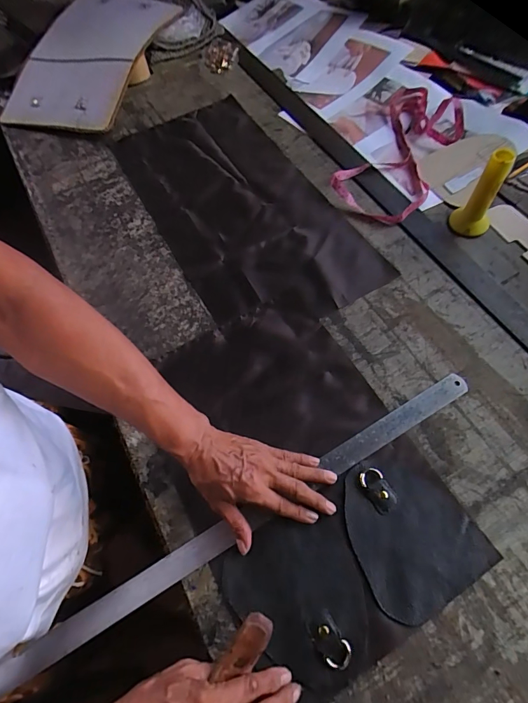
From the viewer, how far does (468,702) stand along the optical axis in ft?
1.183

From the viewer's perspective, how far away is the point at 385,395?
50.7 centimetres

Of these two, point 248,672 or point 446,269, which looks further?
point 446,269

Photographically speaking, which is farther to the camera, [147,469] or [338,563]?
[147,469]

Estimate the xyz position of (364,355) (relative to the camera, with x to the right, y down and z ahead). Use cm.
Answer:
(14.0, 0.6, 53.8)

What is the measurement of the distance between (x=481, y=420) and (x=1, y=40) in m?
1.405

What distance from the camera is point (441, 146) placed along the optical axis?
0.751m

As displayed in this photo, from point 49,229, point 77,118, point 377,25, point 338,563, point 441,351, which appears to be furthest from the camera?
point 377,25

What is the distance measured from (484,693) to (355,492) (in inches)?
8.16

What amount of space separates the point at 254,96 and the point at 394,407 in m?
0.770

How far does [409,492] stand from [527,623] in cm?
15.8

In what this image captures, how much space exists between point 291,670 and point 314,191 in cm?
69.7

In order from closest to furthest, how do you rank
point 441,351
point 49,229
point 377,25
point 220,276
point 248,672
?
point 248,672 → point 441,351 → point 220,276 → point 49,229 → point 377,25

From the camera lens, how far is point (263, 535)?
1.408 feet

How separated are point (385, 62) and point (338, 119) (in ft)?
0.668

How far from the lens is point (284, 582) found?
409mm

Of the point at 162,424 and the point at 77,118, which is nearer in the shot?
the point at 162,424

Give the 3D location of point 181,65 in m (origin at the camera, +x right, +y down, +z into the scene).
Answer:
(-0.204, -0.709, 0.952)

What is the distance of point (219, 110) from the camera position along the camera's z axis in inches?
33.34

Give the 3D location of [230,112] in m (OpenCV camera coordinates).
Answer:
(-0.073, -0.525, 0.845)

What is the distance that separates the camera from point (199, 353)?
54.3 centimetres

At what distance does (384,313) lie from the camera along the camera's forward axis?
1.866 feet

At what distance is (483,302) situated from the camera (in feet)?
1.883
